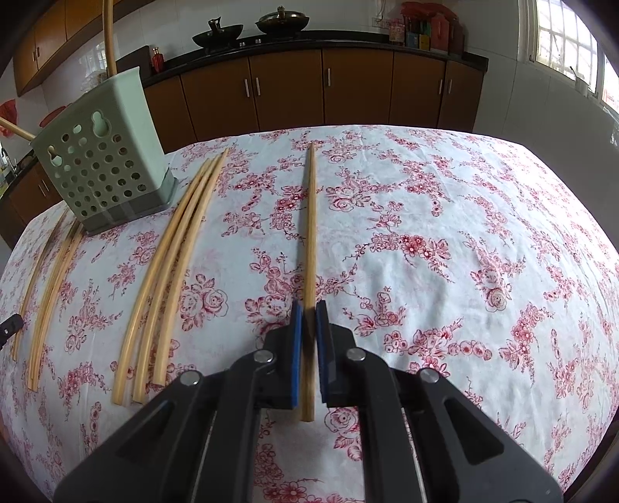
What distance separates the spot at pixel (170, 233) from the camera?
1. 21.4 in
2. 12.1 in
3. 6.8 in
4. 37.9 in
3. 6.8 in
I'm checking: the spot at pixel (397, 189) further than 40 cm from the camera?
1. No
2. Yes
1. No
